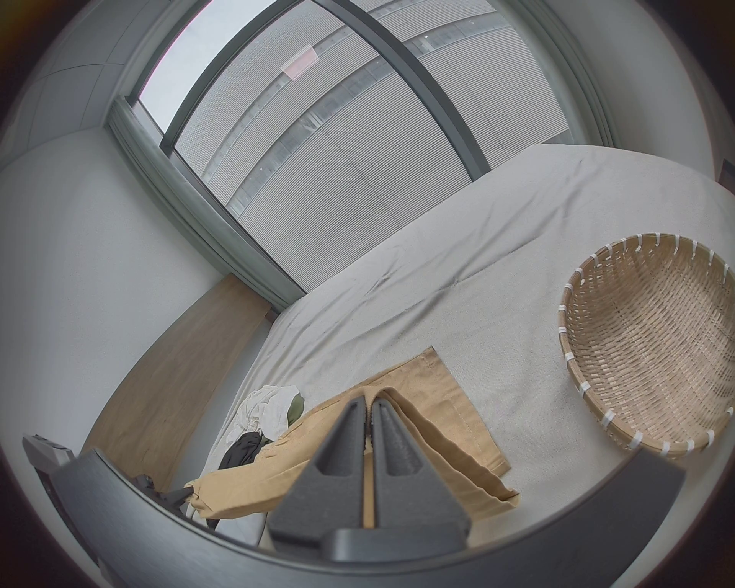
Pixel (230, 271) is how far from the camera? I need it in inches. about 48.1 in
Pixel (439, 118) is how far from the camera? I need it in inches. about 31.1 in
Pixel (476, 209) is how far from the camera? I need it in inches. about 24.4 in
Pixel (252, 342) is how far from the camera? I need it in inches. about 46.4 in
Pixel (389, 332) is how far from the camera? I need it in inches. about 17.8 in
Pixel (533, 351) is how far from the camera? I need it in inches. about 8.5 in
